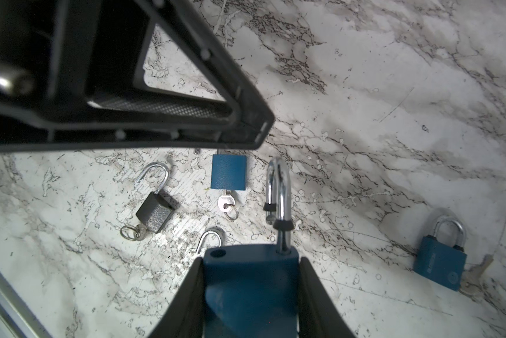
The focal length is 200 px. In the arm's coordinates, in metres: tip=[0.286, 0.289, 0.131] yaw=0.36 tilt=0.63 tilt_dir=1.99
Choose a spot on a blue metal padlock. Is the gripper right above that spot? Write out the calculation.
Blue metal padlock: pixel (251, 293)
Going straight down, the gripper lands at: (253, 269)
Error right in the image ~ -0.001 m
Error up in the image ~ -0.005 m
Image right, in the arm's axes = (cos(yaw), sin(yaw)) = (cos(0.36), sin(0.36)) = (0.936, 0.352)
Image up, in the arm's axes = (-sin(yaw), cos(yaw)) = (-0.352, 0.936)
Move = error right * image right + error up * image up = -0.001 * (0.936, 0.352) + (-0.005) * (-0.352, 0.936) = (0.001, -0.005) m
Goal = tip + move = (0.286, 0.289) + (0.001, -0.005) = (0.287, 0.284) m
Length of the move = sqrt(0.001**2 + (-0.005)**2) = 0.005 m
Lined up (within 0.02 m)? 0.005 < 0.02, so yes
